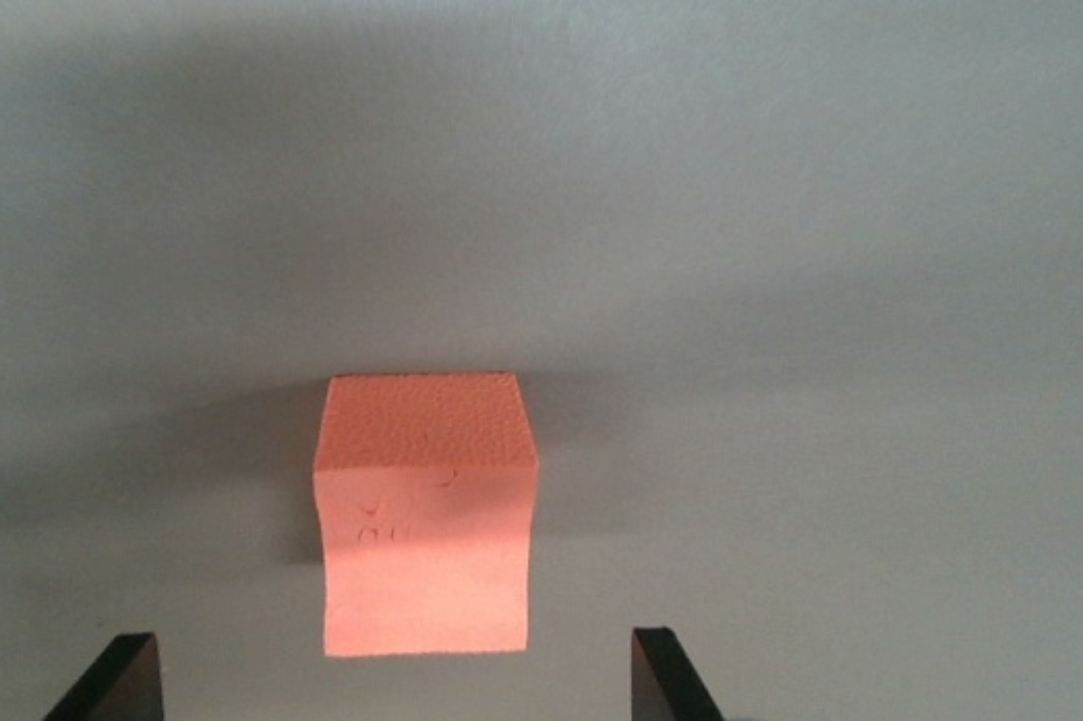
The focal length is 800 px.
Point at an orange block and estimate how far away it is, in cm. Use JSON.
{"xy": [425, 473], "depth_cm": 20.4}
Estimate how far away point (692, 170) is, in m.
0.24
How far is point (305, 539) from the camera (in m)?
0.28
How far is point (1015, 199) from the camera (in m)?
0.24
